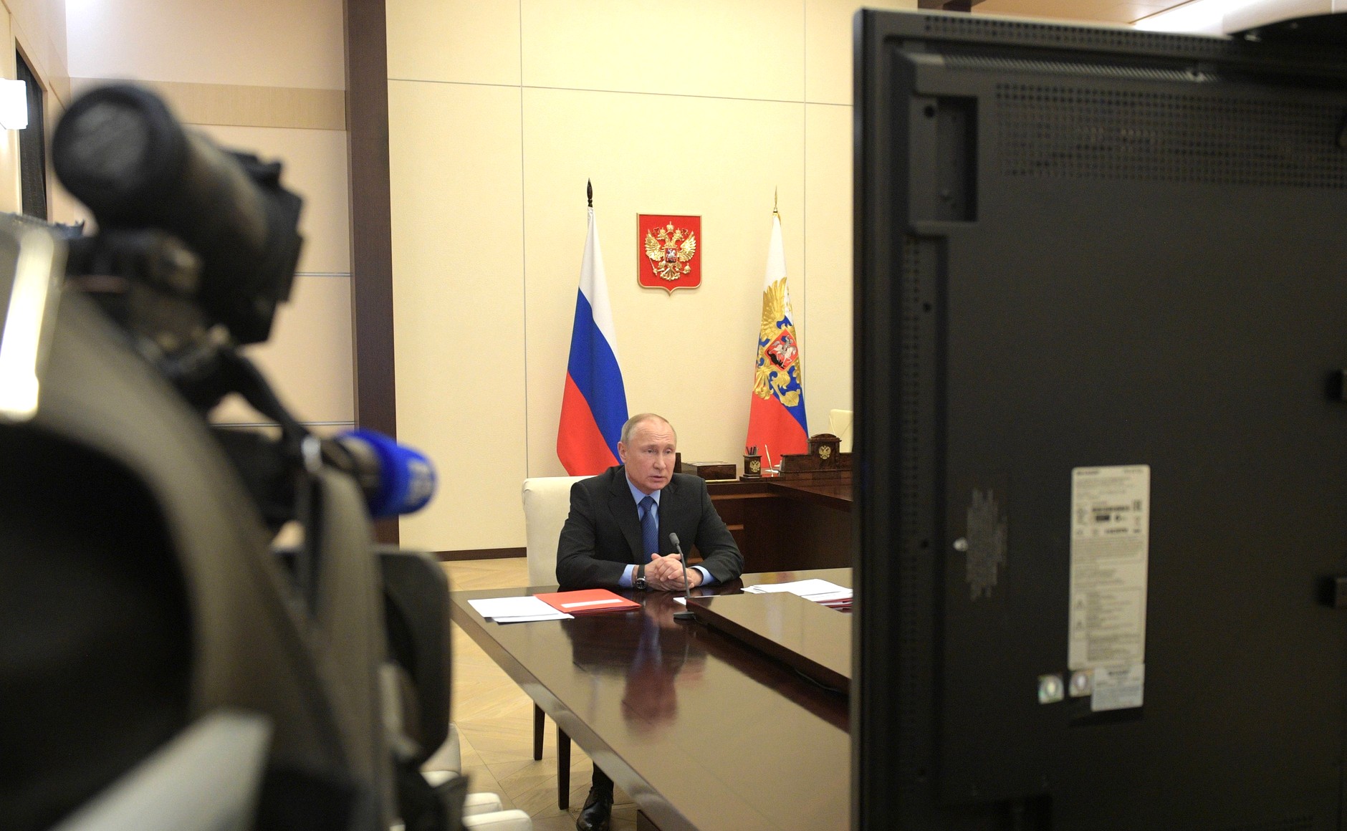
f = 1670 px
Query: how long the red folder in real life
Result: 0.30 metres
Query: Give me the range from the camera to the microphone on table.
Result: 4.78 metres
